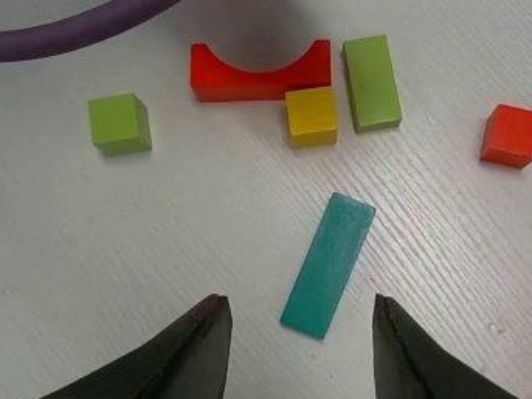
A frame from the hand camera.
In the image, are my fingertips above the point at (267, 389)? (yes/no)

yes

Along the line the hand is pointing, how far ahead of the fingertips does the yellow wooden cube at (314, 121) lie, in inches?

6.7in

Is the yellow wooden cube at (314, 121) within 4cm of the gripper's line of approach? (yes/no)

no

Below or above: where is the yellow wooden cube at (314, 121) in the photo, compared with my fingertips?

above

